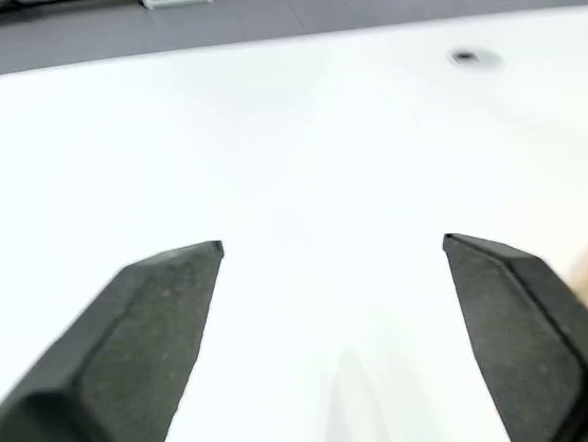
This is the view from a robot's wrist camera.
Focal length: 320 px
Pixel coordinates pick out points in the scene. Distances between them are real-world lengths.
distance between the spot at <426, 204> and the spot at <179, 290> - 7.9 inches
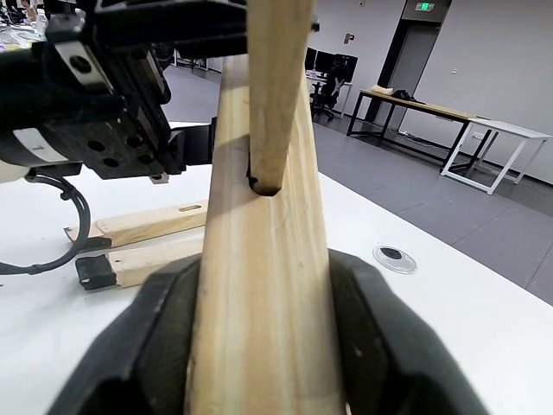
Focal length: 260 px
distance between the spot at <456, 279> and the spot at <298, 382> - 15.1 inches
